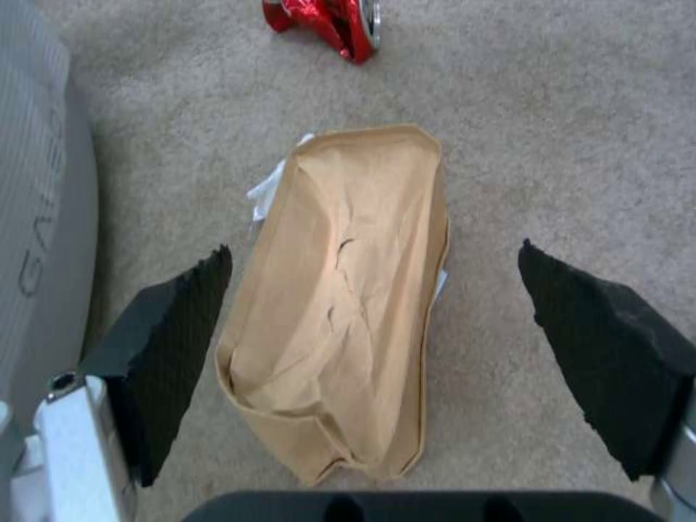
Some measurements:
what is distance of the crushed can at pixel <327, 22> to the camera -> Roughly 34.1cm from the viewpoint.
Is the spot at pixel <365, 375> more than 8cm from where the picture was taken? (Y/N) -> Y.
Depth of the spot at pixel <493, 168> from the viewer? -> I'd say 27.3cm.
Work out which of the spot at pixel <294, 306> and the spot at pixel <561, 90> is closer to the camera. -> The spot at pixel <294, 306>.
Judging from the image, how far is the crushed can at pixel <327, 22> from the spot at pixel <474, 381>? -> Best guess: 27.9cm.
